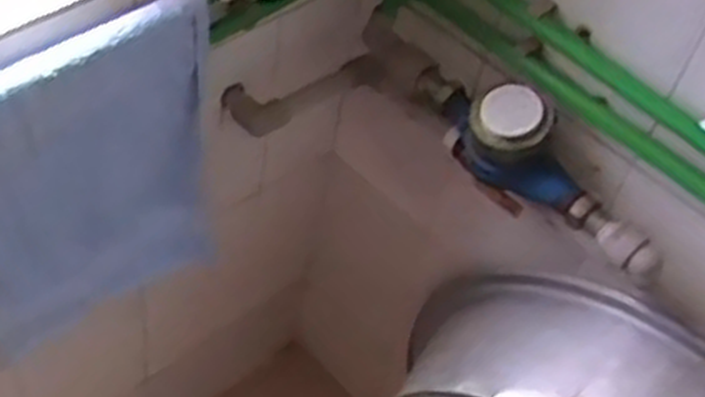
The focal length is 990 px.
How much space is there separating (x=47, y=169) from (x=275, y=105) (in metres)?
0.313

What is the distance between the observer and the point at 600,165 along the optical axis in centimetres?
106.1

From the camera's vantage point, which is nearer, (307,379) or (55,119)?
(55,119)

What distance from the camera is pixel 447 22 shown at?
1123mm

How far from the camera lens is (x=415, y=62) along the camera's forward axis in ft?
3.667

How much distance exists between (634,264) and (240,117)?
471 millimetres

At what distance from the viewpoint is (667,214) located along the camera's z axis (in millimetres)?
1027

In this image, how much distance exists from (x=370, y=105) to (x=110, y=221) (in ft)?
1.328

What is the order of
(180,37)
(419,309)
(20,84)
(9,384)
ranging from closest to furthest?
(20,84) < (180,37) < (9,384) < (419,309)

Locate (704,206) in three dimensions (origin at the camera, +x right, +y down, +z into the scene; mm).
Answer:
(327, 9, 981)

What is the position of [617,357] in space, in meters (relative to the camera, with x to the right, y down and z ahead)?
(0.286, 0.175, 1.111)

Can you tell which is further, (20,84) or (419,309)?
(419,309)

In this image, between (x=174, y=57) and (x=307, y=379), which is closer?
(x=174, y=57)

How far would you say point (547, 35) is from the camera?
1.019 m

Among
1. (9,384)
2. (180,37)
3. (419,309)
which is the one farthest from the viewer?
(419,309)

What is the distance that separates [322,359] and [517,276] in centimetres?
46.6

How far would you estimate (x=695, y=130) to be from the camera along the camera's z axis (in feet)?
3.076

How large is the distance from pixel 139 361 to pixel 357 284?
36.4 centimetres

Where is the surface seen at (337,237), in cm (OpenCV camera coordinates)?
(-2.5, 6.0, 152.3)

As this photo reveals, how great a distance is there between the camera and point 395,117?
1.309 meters

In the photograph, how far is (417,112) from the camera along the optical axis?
1.175 m

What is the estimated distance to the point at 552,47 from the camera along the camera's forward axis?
3.333 feet

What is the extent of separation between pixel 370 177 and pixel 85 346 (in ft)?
1.519
